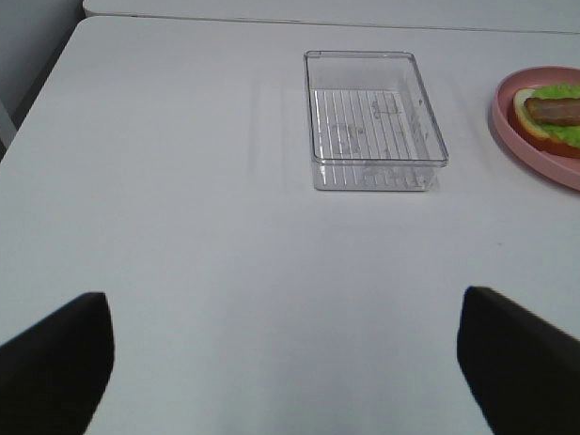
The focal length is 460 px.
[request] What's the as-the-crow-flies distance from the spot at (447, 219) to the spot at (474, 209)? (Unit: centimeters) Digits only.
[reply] 3.3
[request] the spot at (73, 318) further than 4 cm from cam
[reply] yes
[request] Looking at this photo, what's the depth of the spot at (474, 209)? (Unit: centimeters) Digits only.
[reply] 47.6
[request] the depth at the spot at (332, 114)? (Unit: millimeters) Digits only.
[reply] 562
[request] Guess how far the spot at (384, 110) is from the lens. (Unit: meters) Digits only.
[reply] 0.570
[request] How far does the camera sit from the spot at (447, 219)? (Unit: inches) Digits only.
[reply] 18.4
